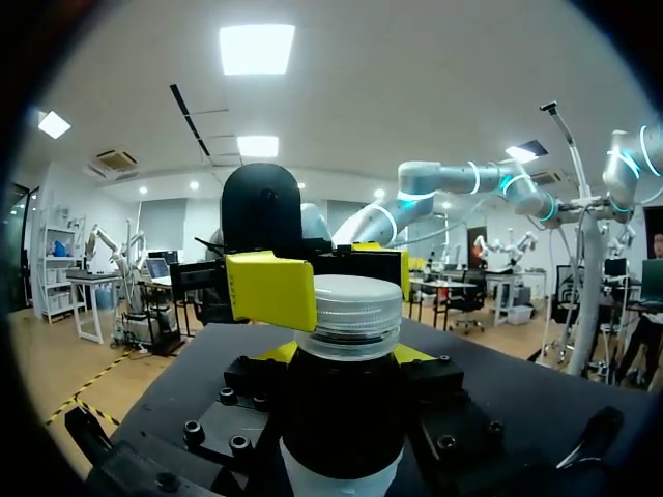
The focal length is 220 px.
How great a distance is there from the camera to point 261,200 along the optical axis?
0.615ft

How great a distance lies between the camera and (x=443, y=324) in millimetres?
2847

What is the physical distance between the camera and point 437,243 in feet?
14.758

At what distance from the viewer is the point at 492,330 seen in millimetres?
2747

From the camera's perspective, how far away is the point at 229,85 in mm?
1146

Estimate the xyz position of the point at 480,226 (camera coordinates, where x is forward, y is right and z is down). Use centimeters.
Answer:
(449.4, 344.9, -68.3)

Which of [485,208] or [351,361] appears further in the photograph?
[485,208]

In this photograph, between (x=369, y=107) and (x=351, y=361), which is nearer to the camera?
(x=351, y=361)

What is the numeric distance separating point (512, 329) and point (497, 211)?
9.716ft

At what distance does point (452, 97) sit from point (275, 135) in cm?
174.2

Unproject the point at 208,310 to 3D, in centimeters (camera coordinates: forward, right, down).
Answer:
(149.8, -102.9, 44.5)

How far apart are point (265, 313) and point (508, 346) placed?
3245mm

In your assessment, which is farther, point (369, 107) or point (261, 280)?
point (369, 107)

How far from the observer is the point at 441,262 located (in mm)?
4148

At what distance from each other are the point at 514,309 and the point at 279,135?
4.473 m

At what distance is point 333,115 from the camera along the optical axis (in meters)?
1.715

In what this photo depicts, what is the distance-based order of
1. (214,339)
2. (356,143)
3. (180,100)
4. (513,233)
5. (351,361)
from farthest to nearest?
(513,233)
(356,143)
(180,100)
(214,339)
(351,361)

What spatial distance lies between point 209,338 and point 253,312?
547 millimetres

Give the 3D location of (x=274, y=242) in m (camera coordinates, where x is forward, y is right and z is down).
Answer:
(0.194, -0.058, -0.011)

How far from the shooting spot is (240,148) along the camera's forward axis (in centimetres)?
211.6

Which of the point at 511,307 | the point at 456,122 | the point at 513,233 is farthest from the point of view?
the point at 513,233

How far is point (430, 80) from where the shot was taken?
1.160m

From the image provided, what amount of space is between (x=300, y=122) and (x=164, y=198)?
2921 mm
